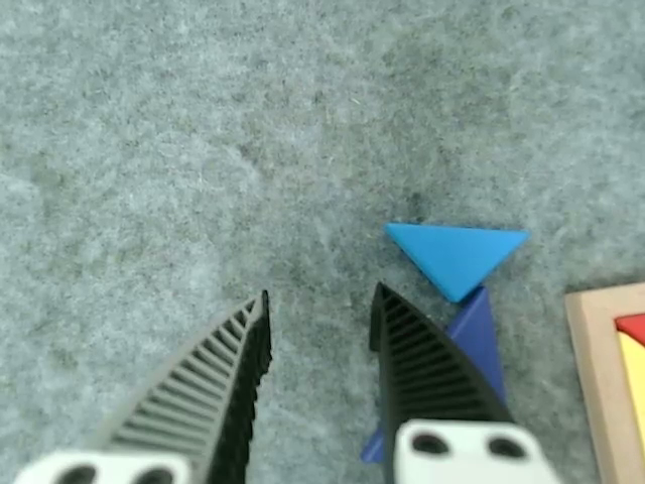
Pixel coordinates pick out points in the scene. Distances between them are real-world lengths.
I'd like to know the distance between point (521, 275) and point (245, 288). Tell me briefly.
Just about 3.7 inches.
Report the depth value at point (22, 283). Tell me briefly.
5.9 inches or so.
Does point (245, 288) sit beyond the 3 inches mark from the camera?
Yes
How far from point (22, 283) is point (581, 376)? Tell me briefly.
approx 7.3 inches
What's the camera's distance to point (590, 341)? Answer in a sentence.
It's 5.8 inches away.
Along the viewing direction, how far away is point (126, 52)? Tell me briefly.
Maybe 6.6 inches.
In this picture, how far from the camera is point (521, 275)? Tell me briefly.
Around 6.2 inches.
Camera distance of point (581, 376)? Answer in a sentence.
I'd say 5.9 inches.
